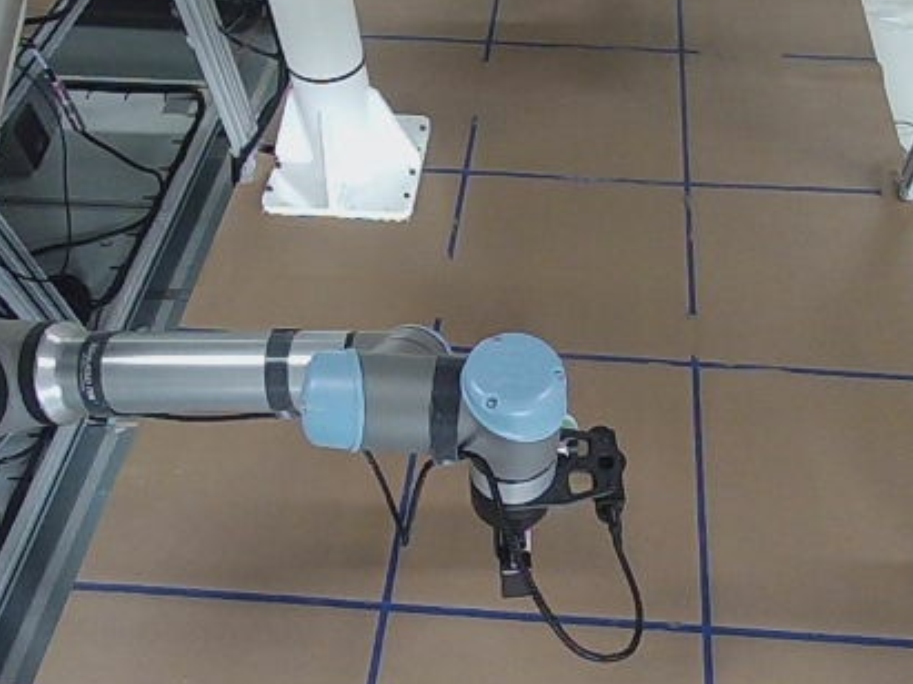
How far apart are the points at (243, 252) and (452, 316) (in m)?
0.381
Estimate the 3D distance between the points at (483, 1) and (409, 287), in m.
0.842
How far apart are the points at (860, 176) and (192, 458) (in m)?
1.215
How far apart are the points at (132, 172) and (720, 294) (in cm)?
204.1
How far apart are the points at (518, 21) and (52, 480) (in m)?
1.517
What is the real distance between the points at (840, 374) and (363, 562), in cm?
74.1
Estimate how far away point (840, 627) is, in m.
1.010
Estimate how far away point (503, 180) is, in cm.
147.2
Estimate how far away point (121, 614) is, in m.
1.019
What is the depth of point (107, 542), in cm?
106.9
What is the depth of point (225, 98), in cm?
134.8
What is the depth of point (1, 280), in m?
1.735
